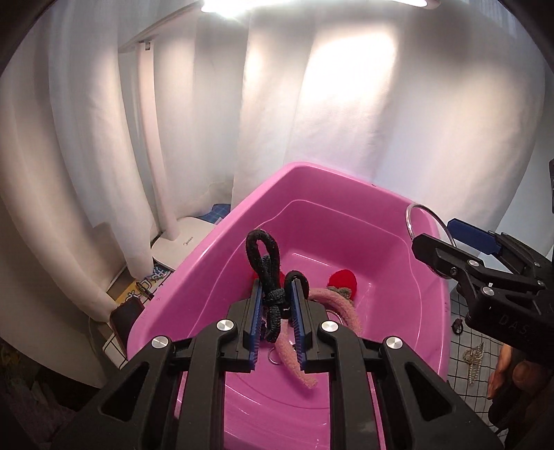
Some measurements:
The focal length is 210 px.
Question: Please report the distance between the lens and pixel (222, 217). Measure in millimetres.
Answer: 495

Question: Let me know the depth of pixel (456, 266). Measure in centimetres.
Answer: 8.8

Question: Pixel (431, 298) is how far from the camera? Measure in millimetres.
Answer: 183

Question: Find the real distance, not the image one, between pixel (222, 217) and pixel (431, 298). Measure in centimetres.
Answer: 44.9

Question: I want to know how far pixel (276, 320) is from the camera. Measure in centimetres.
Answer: 11.1

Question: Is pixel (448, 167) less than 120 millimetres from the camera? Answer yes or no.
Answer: no

